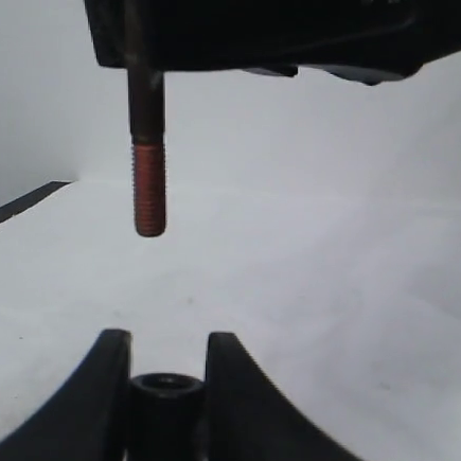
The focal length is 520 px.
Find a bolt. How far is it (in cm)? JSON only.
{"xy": [147, 180], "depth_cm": 14.0}
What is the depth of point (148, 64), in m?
0.12
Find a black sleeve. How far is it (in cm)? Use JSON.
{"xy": [165, 419], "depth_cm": 10.6}
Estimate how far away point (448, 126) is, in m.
0.62
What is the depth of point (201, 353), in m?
0.42
